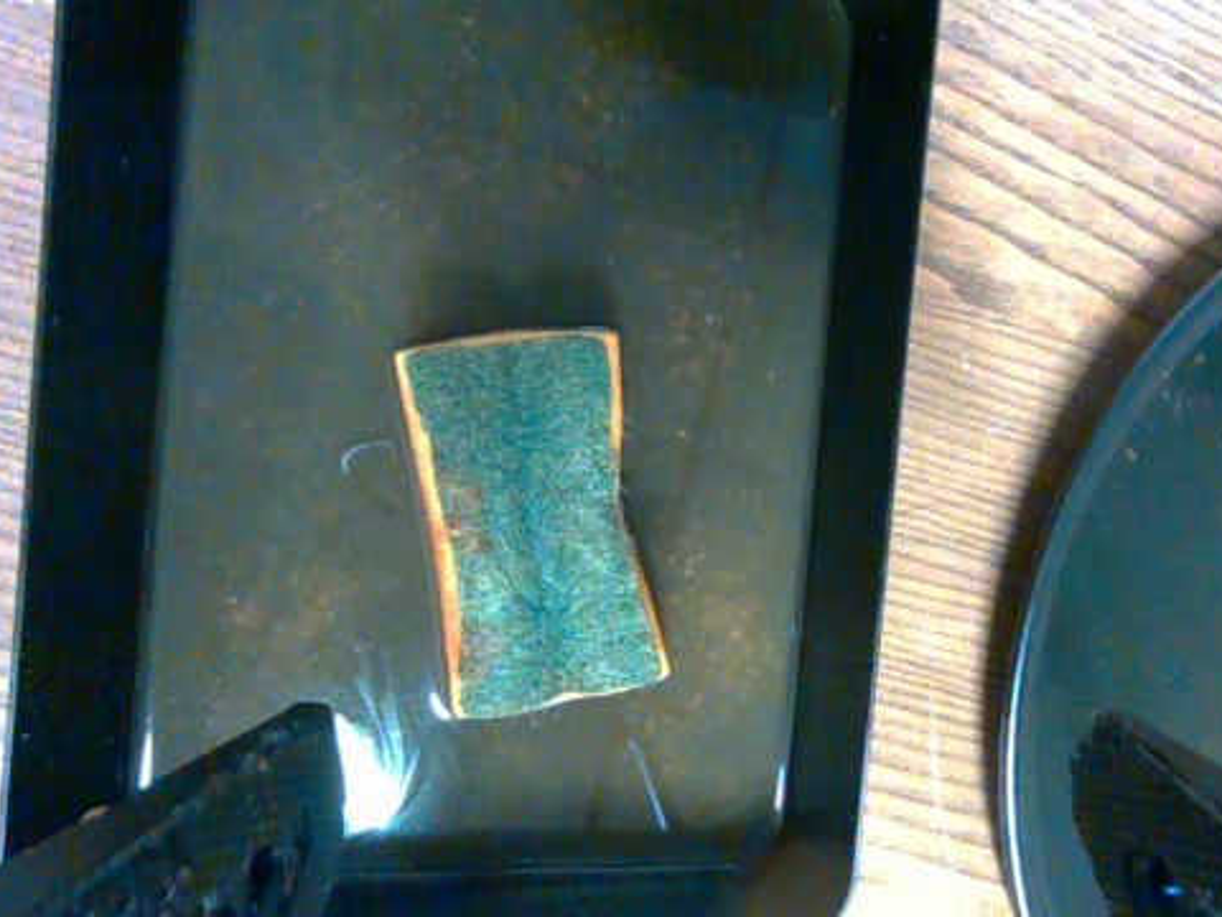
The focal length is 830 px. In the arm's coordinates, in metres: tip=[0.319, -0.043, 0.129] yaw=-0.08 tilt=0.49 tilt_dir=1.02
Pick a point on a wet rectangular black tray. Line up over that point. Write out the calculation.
Wet rectangular black tray: at (120, 75)
Going straight down, the gripper lands at: (599, 587)
Error right in the picture ~ -0.107 m
Error up in the picture ~ 0.116 m
Picture right, in the arm's axes = (cos(yaw), sin(yaw)) = (cos(-0.08), sin(-0.08)) = (0.997, -0.080)
Picture up, in the arm's axes = (-sin(yaw), cos(yaw)) = (0.080, 0.997)
Move = error right * picture right + error up * picture up = -0.107 * (0.997, -0.080) + 0.116 * (0.080, 0.997) = (-0.097, 0.124) m
Goal = tip + move = (0.319, -0.043) + (-0.097, 0.124) = (0.222, 0.081) m
Distance to move = sqrt((-0.097)**2 + 0.124**2) = 0.157 m
Lined up before moving (within 0.02 m)? 0.157 >= 0.02, so no
